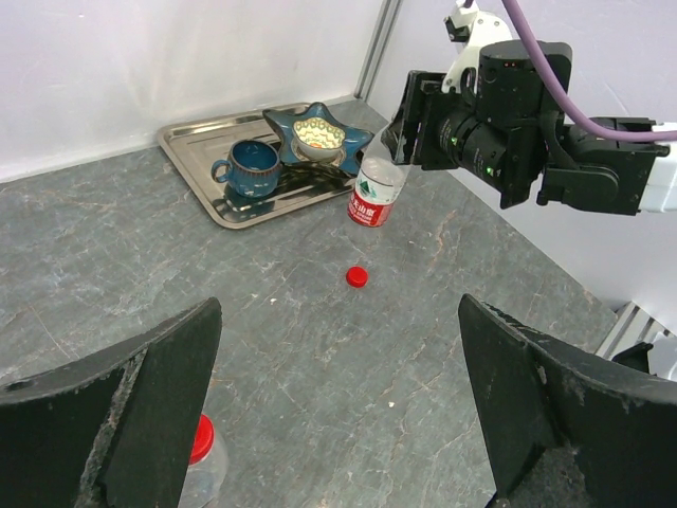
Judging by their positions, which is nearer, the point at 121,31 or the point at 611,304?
the point at 121,31

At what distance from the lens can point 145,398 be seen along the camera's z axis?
9.3 cm

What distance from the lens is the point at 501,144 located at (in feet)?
1.137

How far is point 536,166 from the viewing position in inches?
14.00

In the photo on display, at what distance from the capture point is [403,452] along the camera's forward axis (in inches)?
18.84

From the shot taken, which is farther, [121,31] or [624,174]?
[121,31]

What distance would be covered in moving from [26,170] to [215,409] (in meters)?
0.446

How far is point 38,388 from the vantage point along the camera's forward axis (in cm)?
7.3

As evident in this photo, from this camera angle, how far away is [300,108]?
87.1cm

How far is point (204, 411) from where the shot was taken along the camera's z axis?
44.9 centimetres

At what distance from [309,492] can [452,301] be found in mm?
348

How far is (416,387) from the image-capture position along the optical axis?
535 millimetres

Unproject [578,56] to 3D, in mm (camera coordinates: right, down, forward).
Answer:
(381, -324, 669)

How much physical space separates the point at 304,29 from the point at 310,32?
21mm

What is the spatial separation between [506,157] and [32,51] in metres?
0.578

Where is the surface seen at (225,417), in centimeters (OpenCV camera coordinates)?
(-13.0, 17.8, 45.1)

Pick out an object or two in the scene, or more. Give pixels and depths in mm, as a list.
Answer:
- uncapped bottle (371, 197): 592 mm
- steel tray (197, 159): 693 mm

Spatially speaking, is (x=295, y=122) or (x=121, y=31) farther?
(x=295, y=122)
